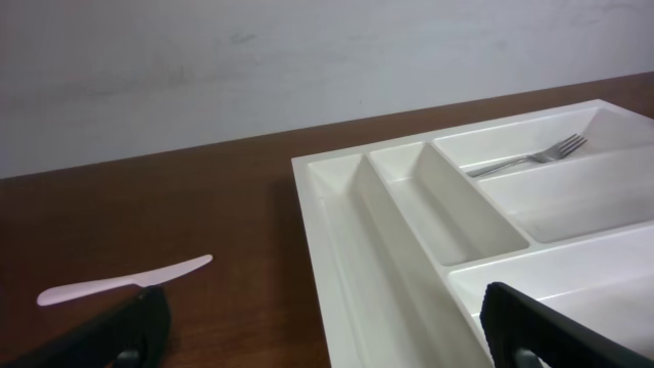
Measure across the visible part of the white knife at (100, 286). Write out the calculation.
Real size ≈ 16.9 cm
Opposite edges: (37, 300), (204, 264)
Size in pixels = sqrt((204 - 37)^2 + (300 - 264)^2) = 171 px
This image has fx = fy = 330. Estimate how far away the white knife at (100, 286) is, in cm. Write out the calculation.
Distance from the camera = focal length * real size / size in pixels = 330 * 16.9 / 171 = 32.6 cm
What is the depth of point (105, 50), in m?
0.521
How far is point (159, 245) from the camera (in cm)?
38.9
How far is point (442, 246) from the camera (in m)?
0.332
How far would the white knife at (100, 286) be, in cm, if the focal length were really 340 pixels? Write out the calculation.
Distance from the camera = focal length * real size / size in pixels = 340 * 16.9 / 171 = 33.6 cm
